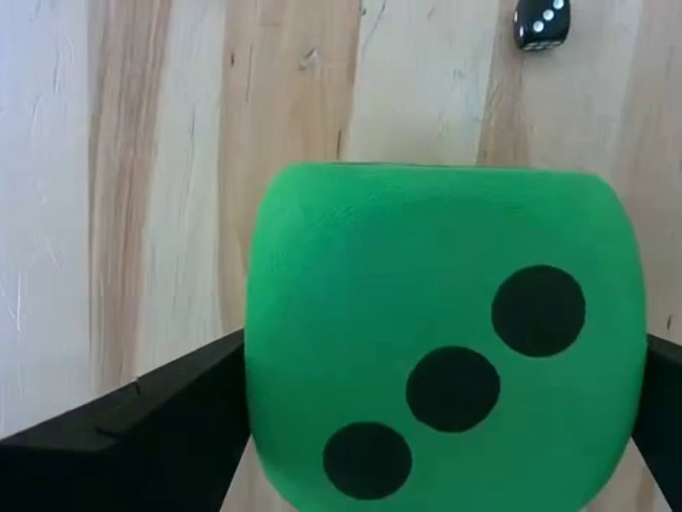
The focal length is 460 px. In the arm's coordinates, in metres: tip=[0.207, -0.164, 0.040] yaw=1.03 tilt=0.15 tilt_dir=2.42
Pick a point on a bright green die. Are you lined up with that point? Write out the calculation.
Bright green die: pixel (446, 293)
Going straight down, the gripper lands at: (438, 340)
Error right in the image: about -0.001 m
Error up in the image: about 0.019 m
Image right, in the arm's axes = (cos(yaw), sin(yaw)) = (cos(1.03), sin(1.03)) = (0.515, 0.857)
Image up, in the arm's axes = (-sin(yaw), cos(yaw)) = (-0.857, 0.515)
Move = error right * image right + error up * image up = -0.001 * (0.515, 0.857) + 0.019 * (-0.857, 0.515) = (-0.017, 0.009) m
Target = tip + move = (0.207, -0.164) + (-0.017, 0.009) = (0.190, -0.155) m
Distance to move = sqrt((-0.017)^2 + 0.009^2) = 0.019 m
Lined up (within 0.02 m)? 0.019 < 0.02, so yes
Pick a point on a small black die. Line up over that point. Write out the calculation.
Small black die: pixel (536, 27)
Going straight down, the gripper lands at: (438, 340)
Error right in the image: about 0.033 m
Error up in the image: about 0.081 m
Image right, in the arm's axes = (cos(yaw), sin(yaw)) = (cos(1.03), sin(1.03)) = (0.515, 0.857)
Image up, in the arm's axes = (-sin(yaw), cos(yaw)) = (-0.857, 0.515)
Move = error right * image right + error up * image up = 0.033 * (0.515, 0.857) + 0.081 * (-0.857, 0.515) = (-0.052, 0.070) m
Target = tip + move = (0.207, -0.164) + (-0.052, 0.070) = (0.155, -0.094) m
Distance to move = sqrt((-0.052)^2 + 0.070^2) = 0.087 m
Lined up already (within 0.02 m)? 0.087 >= 0.02, so no
